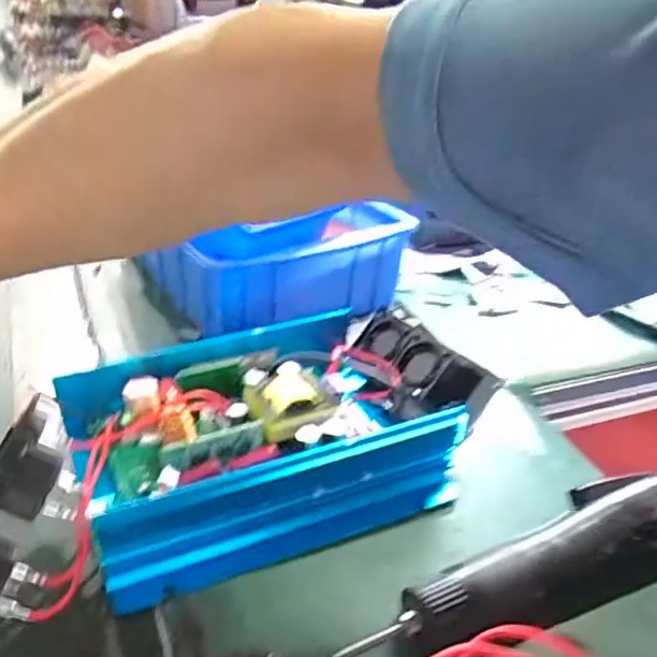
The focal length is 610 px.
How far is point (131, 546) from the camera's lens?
11.22 inches

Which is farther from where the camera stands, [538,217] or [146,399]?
[146,399]

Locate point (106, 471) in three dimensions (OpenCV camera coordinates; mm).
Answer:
(-135, 87, 345)

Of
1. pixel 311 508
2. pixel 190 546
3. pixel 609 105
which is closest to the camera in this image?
pixel 609 105

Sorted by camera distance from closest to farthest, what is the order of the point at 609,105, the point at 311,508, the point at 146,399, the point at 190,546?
the point at 609,105 → the point at 190,546 → the point at 311,508 → the point at 146,399

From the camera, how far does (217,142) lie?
24.5 cm

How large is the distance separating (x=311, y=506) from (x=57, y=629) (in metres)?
0.15

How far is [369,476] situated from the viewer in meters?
0.34

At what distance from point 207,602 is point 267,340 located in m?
0.20

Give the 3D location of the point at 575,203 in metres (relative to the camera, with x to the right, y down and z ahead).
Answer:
(0.079, -0.038, 0.220)

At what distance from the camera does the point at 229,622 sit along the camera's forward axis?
281 millimetres

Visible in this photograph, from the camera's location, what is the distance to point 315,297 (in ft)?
1.73

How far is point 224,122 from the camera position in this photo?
0.24 metres

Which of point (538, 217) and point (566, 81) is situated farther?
point (538, 217)

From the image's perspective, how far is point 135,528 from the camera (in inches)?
11.24

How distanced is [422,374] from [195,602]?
0.672 feet

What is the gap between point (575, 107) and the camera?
0.21 m

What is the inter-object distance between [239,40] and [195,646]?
0.26 meters

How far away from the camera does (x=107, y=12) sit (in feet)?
6.06

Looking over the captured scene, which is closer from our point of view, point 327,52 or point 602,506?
point 327,52

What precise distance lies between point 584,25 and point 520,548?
222 millimetres

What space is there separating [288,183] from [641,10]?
0.12 m

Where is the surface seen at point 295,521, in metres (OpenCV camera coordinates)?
(-0.019, 0.110, 0.330)
